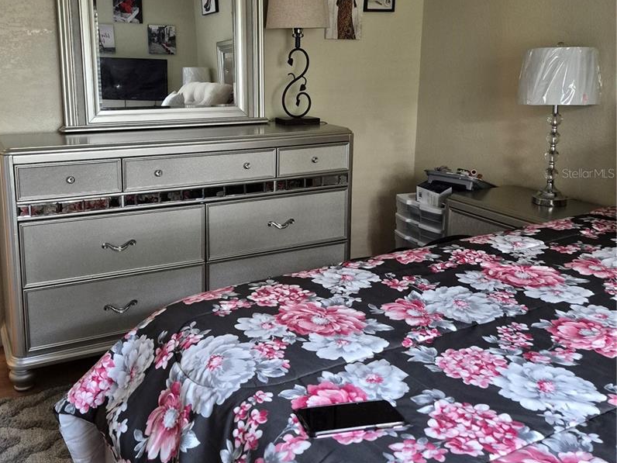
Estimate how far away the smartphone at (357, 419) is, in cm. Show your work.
Opposite edges: (300, 424), (400, 413)
True size across the view ≈ 16.7 cm
Apparent size = √((400 - 300)² + (424 - 413)²) = 101 px
Focal length ≈ 620 px
Distance = focal length × true size / apparent size = 620 × 16.7 / 101 = 102.5 cm
